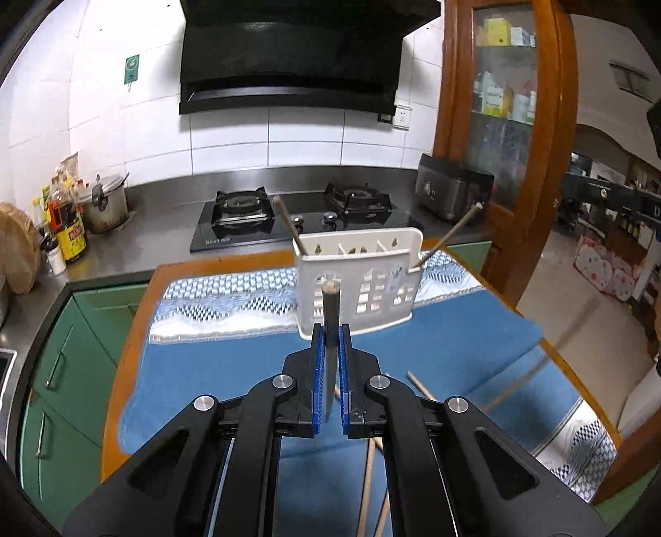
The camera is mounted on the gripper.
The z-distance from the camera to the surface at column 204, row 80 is 65.2 cm.
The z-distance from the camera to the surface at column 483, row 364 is 32.3 cm.
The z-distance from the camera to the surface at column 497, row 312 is 43.3 cm.
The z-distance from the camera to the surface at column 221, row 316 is 39.1 cm.
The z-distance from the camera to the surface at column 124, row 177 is 76.9 cm.
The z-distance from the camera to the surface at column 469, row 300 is 46.8 cm.
